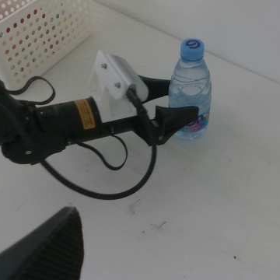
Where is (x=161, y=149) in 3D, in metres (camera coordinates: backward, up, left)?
(-0.553, -0.015, -0.034)

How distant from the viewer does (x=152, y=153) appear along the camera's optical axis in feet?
1.63

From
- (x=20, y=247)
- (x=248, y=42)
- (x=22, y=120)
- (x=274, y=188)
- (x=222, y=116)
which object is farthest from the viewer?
(x=248, y=42)

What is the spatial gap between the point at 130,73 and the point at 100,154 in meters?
0.18

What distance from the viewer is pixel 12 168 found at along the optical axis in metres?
0.54

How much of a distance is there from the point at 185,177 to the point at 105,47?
0.36 meters

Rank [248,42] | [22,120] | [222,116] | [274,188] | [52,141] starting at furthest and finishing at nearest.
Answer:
[248,42]
[222,116]
[274,188]
[52,141]
[22,120]

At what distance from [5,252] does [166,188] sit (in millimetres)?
426

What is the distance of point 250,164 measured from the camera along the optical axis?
0.53 metres

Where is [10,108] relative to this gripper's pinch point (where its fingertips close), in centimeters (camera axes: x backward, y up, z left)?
(-25.9, 6.5, 15.0)

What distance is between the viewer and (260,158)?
0.53m

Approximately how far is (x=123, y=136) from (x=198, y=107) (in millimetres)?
145

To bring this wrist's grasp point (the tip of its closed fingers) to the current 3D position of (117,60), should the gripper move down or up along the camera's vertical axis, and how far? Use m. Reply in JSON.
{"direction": "up", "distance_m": 0.125}

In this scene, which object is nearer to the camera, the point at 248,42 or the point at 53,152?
the point at 53,152

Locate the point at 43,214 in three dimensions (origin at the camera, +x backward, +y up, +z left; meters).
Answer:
(-0.488, -0.101, 0.130)

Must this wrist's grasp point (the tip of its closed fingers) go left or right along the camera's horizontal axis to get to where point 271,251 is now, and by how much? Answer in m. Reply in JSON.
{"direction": "right", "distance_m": 0.152}

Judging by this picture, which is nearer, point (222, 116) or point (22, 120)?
point (22, 120)

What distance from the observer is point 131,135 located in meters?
0.57

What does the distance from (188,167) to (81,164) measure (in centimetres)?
16.1

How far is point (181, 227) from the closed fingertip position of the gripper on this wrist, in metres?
0.36

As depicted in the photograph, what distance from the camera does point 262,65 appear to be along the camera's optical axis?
0.65 meters

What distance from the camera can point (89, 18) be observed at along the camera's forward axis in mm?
737

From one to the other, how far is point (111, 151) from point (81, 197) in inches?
3.54

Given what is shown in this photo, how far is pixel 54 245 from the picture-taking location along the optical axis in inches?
3.77

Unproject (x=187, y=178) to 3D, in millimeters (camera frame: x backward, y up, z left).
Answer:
(-515, -57, -70)

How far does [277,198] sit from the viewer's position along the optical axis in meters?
0.49
